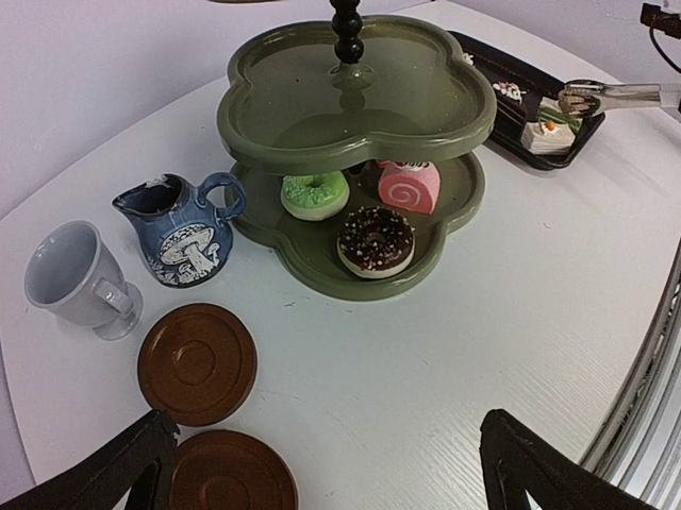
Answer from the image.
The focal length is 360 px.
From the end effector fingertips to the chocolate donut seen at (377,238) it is 228mm.
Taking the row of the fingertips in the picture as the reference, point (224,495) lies below it.
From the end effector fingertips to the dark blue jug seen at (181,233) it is 246mm.
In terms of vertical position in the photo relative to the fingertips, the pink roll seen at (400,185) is further up.
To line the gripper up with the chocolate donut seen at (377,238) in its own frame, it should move 39mm right and 36mm down.
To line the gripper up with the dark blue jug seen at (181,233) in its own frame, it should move 129mm left and 25mm down.
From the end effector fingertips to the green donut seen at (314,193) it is 265mm.
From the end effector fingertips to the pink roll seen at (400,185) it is 278mm.
